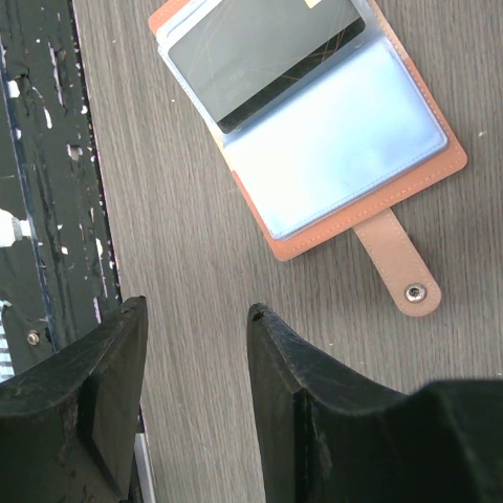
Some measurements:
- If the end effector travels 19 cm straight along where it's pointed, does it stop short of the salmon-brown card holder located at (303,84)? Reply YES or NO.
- NO
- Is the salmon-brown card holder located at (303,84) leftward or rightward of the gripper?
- right
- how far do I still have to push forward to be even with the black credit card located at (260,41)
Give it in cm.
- 14.4 cm
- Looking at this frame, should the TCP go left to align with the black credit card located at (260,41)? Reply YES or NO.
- NO
